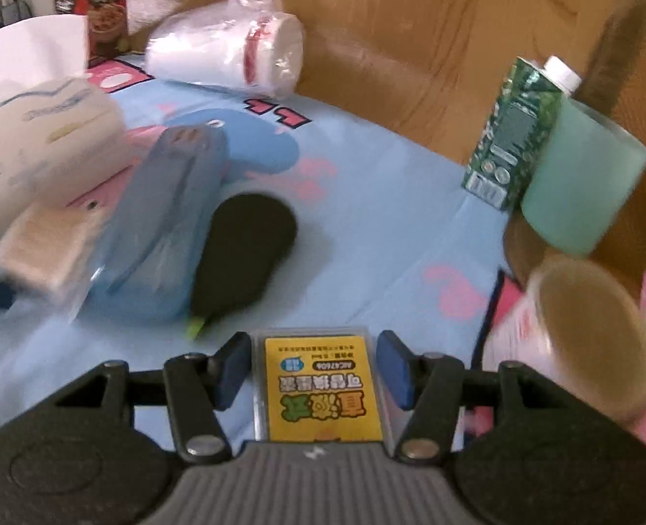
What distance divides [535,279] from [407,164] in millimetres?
165

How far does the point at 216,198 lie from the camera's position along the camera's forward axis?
0.20 meters

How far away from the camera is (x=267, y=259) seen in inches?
7.11

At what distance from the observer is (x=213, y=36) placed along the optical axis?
0.928 feet

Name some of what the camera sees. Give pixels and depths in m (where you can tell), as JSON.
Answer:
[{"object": "teal bottle", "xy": [585, 186], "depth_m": 0.206}, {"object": "green carton", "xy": [512, 137], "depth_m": 0.235}, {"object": "round tub", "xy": [590, 332], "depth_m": 0.127}, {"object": "yellow-labelled clear packet", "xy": [322, 388]}]

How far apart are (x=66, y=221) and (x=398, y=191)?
0.22 meters

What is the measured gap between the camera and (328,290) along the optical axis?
7.47 inches

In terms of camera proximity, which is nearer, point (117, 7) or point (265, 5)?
point (265, 5)

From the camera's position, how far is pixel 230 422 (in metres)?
0.13

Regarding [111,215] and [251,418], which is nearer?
[251,418]

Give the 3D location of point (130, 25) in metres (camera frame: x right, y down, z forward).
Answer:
(-0.307, -0.381, 0.429)

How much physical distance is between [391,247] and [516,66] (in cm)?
16.5

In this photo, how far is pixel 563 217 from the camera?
0.744ft

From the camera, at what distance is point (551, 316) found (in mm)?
130

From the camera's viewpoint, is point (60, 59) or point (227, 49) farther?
point (227, 49)

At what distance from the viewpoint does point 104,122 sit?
19.4 centimetres

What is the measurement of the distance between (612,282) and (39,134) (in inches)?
13.52

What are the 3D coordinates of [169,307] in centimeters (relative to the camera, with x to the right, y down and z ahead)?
(-7.0, 2.1, 15.4)
